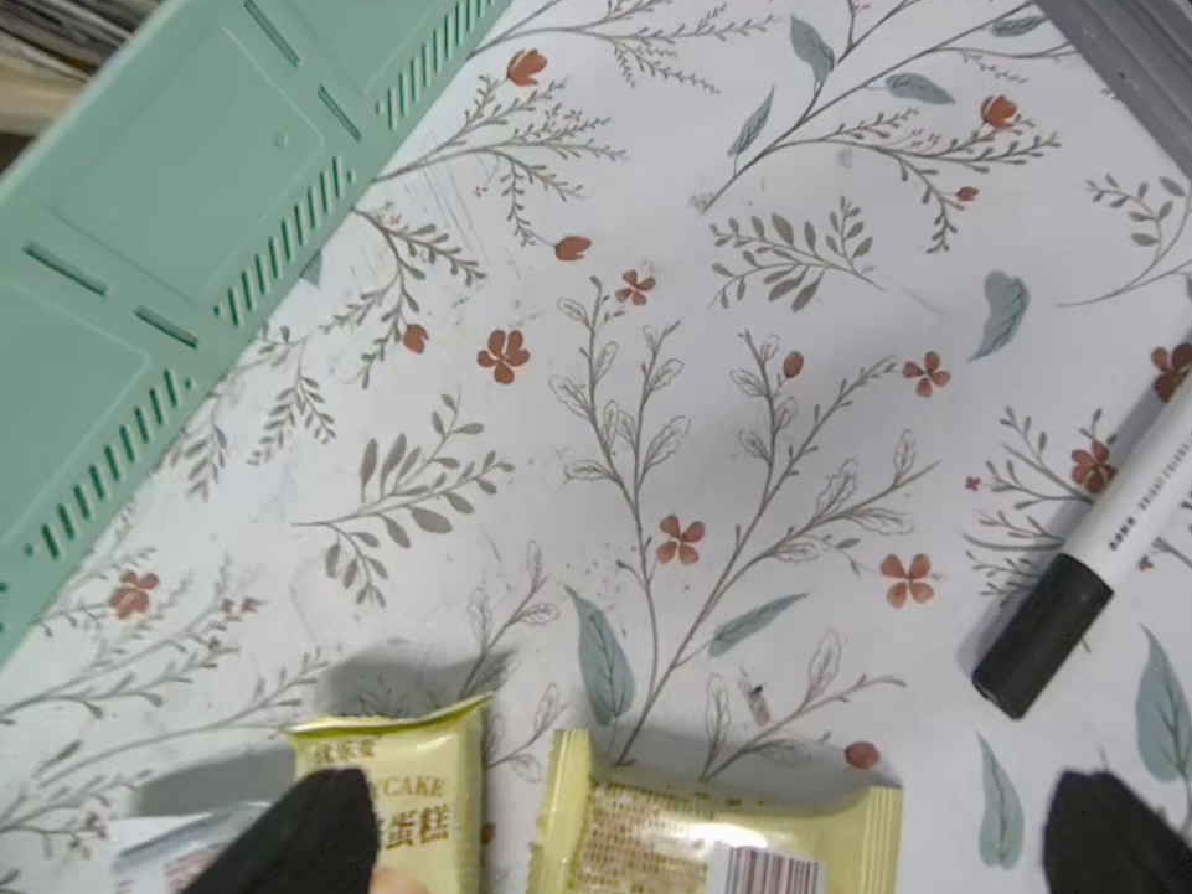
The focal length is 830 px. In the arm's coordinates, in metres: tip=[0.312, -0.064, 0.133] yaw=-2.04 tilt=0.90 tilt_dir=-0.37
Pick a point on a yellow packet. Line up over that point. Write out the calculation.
Yellow packet: at (713, 878)
Spot straight below the gripper: (786, 782)
Gap right in the picture ≈ -0.018 m
Gap up in the picture ≈ -0.020 m
Picture right, in the arm's axes = (cos(yaw), sin(yaw)) = (cos(-2.04), sin(-2.04)) = (-0.452, -0.892)
Picture up, in the arm's axes = (-sin(yaw), cos(yaw)) = (0.892, -0.452)
Move = gap right × picture right + gap up × picture up = -0.018 × (-0.452, -0.892) + (-0.020) × (0.892, -0.452) = (-0.010, 0.025) m
New position = tip + move = (0.312, -0.064) + (-0.010, 0.025) = (0.302, -0.039) m
Length of the move = √((-0.010)² + 0.025²) = 0.027 m
Lined up to begin with (within 0.02 m)? 0.027 ≥ 0.02, so no
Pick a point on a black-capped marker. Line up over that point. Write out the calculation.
Black-capped marker: at (1160, 487)
Spot straight below the gripper: (786, 782)
Gap right in the picture ≈ 0.097 m
Gap up in the picture ≈ 0.064 m
Picture right, in the arm's axes = (cos(yaw), sin(yaw)) = (cos(-2.04), sin(-2.04)) = (-0.452, -0.892)
Picture up, in the arm's axes = (-sin(yaw), cos(yaw)) = (0.892, -0.452)
Move = gap right × picture right + gap up × picture up = 0.097 × (-0.452, -0.892) + 0.064 × (0.892, -0.452) = (0.013, -0.115) m
New position = tip + move = (0.312, -0.064) + (0.013, -0.115) = (0.325, -0.179) m
Length of the move = √(0.013² + (-0.115)²) = 0.116 m
Lined up to begin with (within 0.02 m)? 0.116 ≥ 0.02, so no
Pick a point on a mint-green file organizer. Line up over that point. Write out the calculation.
Mint-green file organizer: at (81, 332)
Spot straight below the gripper: (786, 782)
Gap right in the picture ≈ -0.187 m
Gap up in the picture ≈ 0.101 m
Picture right, in the arm's axes = (cos(yaw), sin(yaw)) = (cos(-2.04), sin(-2.04)) = (-0.452, -0.892)
Picture up, in the arm's axes = (-sin(yaw), cos(yaw)) = (0.892, -0.452)
Move = gap right × picture right + gap up × picture up = -0.187 × (-0.452, -0.892) + 0.101 × (0.892, -0.452) = (0.175, 0.121) m
New position = tip + move = (0.312, -0.064) + (0.175, 0.121) = (0.487, 0.057) m
Length of the move = √(0.175² + 0.121²) = 0.213 m
Lined up to begin with (within 0.02 m)? 0.213 ≥ 0.02, so no
